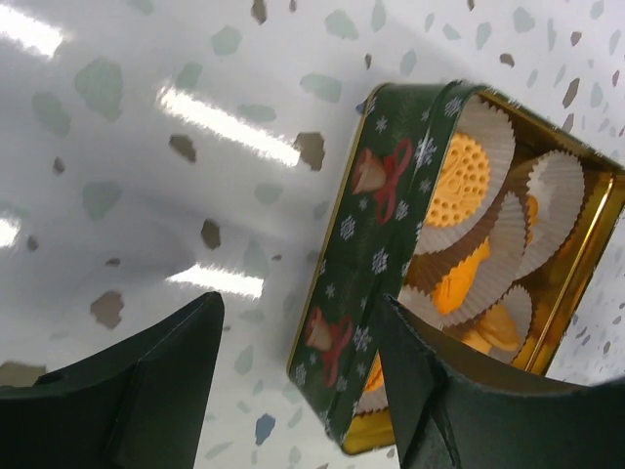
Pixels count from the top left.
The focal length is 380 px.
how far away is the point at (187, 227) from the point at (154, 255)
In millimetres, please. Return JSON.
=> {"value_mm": 17}
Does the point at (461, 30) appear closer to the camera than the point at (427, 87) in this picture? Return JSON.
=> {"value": false}
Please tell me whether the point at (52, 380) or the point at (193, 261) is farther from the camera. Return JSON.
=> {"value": "point at (193, 261)"}
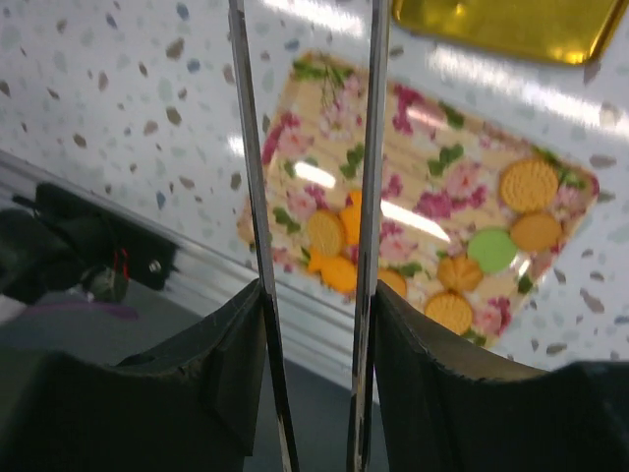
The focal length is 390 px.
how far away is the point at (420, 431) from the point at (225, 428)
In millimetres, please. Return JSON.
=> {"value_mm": 40}
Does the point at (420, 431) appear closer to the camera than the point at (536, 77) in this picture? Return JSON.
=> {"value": true}
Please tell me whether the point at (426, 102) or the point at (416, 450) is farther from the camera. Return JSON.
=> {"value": "point at (426, 102)"}
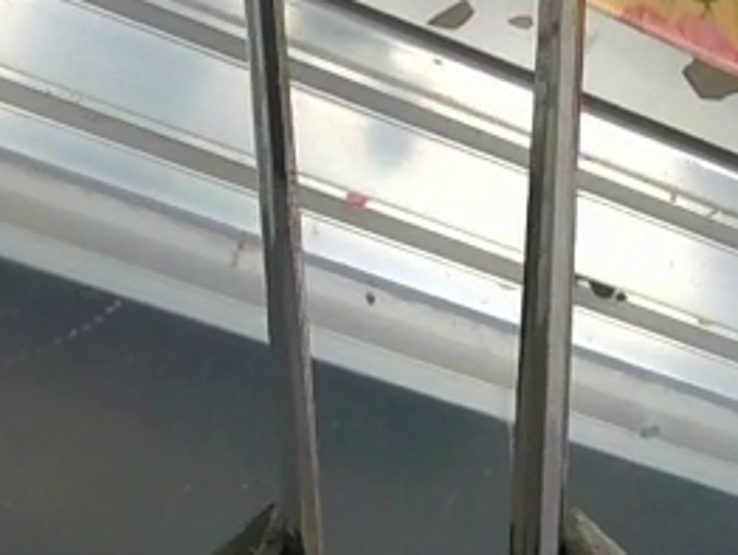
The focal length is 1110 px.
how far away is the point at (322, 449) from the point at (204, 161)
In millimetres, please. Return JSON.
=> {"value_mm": 89}
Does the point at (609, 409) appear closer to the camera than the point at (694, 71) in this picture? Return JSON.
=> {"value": false}
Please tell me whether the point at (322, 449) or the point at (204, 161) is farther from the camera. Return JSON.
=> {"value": "point at (322, 449)"}
